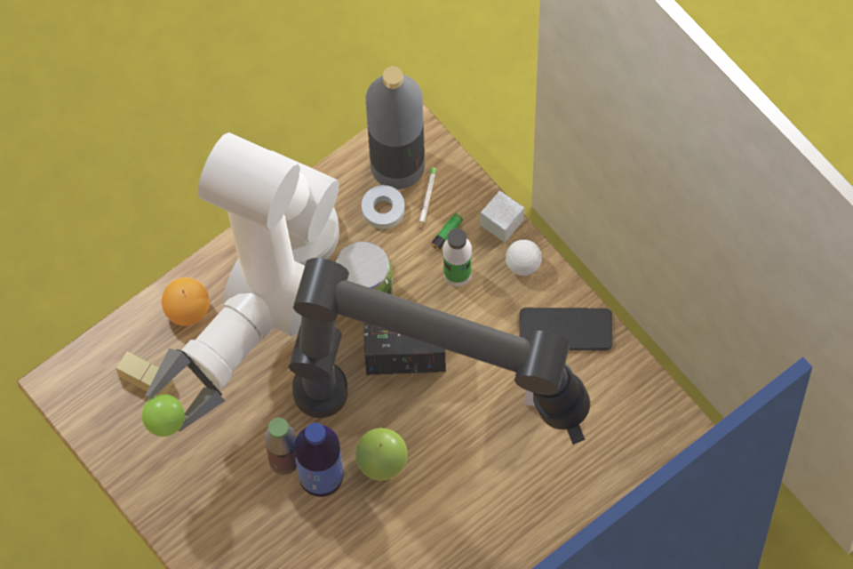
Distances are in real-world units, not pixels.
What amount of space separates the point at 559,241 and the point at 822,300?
1.010 m

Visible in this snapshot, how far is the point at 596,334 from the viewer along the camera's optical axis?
476.7 centimetres

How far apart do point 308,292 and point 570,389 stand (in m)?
0.409

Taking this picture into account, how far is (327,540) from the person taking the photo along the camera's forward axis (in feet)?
15.248

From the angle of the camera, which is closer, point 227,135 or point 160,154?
point 227,135

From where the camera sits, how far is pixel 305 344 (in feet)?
14.799

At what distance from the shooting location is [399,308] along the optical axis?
4.336 metres

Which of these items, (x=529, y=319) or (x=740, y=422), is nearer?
(x=740, y=422)

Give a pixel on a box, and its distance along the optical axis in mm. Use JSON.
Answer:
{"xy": [399, 354], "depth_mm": 4681}

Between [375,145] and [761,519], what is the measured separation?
0.840 m

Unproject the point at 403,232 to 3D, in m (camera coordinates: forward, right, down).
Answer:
(4.851, -0.036, -0.083)

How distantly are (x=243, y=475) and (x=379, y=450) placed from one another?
22.5 cm

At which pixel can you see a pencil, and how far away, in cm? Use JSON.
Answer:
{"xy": [427, 196], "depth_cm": 486.7}

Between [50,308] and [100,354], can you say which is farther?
[50,308]

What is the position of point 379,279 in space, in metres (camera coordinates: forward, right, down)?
(4.704, -0.072, -0.008)

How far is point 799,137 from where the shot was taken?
14.823ft

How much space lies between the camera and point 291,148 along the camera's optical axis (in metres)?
5.829

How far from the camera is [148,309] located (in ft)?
15.762

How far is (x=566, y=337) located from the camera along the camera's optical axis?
15.637 ft
